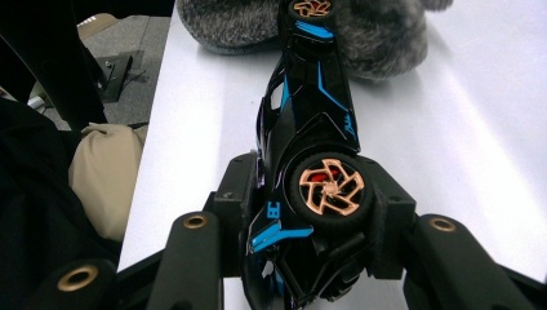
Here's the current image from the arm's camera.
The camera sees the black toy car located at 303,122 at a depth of 8.9 cm.
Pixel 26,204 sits 20.0 cm from the camera.
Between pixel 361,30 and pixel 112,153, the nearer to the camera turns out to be pixel 361,30.
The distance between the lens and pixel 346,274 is 7.0 cm.
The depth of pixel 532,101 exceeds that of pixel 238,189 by 10.5 cm.
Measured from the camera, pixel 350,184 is 7.3 cm away.
